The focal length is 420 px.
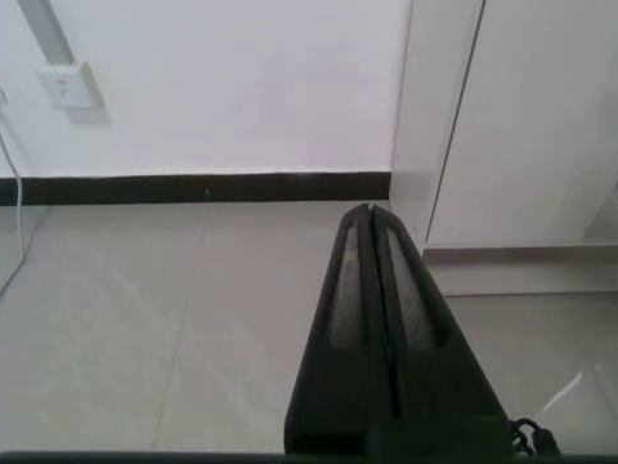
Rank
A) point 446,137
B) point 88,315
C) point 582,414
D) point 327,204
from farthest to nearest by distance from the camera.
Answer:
point 327,204, point 88,315, point 582,414, point 446,137

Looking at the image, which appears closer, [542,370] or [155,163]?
[542,370]

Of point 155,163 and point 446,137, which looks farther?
point 155,163

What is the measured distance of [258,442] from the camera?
53.4 cm

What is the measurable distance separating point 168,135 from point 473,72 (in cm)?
52.8

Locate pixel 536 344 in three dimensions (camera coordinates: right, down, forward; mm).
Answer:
(352, 176, 623)

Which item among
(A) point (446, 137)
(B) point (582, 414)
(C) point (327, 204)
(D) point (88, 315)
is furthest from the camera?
(C) point (327, 204)

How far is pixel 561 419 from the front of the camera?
0.546m

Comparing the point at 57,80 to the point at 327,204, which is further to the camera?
the point at 327,204

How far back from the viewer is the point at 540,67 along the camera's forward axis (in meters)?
0.398

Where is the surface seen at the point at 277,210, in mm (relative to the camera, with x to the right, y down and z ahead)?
(-63, -41, 817)

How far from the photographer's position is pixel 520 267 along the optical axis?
689mm

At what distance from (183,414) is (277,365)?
14.0cm

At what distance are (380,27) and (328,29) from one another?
77 mm

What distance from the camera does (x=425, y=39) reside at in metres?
0.518

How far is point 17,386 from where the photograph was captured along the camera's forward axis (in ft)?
1.978

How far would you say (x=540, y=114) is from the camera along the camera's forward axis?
17.09 inches

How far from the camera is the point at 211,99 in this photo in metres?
0.693

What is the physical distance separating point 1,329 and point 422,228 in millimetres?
657

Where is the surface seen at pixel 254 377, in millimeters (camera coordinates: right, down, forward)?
(-80, 208, 598)

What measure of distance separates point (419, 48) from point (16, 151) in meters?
0.700

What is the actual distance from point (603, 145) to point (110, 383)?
0.714 metres

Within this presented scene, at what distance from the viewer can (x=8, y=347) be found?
2.106 feet
